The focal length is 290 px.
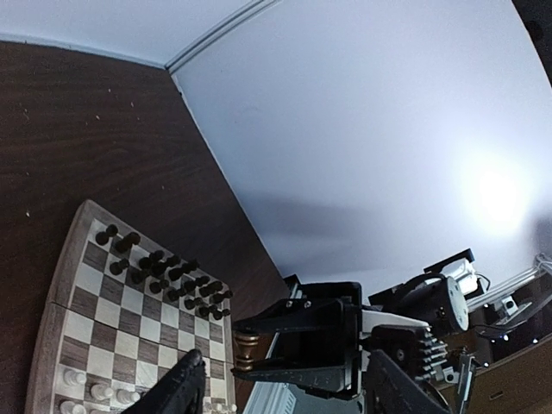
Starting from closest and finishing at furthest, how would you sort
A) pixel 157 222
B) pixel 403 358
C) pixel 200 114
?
pixel 403 358 < pixel 157 222 < pixel 200 114

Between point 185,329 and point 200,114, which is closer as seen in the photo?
point 185,329

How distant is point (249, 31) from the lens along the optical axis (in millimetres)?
670

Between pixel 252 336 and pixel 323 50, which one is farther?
pixel 323 50

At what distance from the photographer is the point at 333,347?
0.677ft

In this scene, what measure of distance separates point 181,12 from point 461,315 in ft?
2.432

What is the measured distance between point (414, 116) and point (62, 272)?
754mm

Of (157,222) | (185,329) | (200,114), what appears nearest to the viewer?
(185,329)

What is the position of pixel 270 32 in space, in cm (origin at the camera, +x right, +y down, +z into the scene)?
(-3.7, -48.1, 66.1)

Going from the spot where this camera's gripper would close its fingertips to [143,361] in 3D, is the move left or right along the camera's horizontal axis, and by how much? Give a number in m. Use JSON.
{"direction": "left", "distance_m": 0.163}

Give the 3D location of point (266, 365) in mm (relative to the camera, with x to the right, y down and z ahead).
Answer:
(-13, 106, 186)

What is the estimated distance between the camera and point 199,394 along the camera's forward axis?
3.35 inches

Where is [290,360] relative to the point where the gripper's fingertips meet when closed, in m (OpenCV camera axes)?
(0.004, 0.064, 0.123)

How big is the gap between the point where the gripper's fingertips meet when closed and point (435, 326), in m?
0.193

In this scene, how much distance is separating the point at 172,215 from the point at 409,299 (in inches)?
15.86

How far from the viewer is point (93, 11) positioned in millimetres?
355

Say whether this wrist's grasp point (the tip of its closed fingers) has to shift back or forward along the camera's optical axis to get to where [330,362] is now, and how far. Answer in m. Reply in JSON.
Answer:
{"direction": "forward", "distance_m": 0.105}

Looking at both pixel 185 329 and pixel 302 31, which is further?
pixel 302 31

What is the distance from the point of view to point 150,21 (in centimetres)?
48.9

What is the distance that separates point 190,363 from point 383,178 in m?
0.701

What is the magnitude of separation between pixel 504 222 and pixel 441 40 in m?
0.518

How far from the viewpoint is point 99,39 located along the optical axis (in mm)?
436

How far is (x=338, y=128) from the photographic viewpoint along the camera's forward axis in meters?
0.697

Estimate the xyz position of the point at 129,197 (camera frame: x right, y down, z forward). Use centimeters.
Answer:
(-24.0, -2.7, 40.7)

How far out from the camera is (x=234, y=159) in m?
0.778

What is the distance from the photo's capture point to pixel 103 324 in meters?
0.256

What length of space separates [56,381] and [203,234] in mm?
391
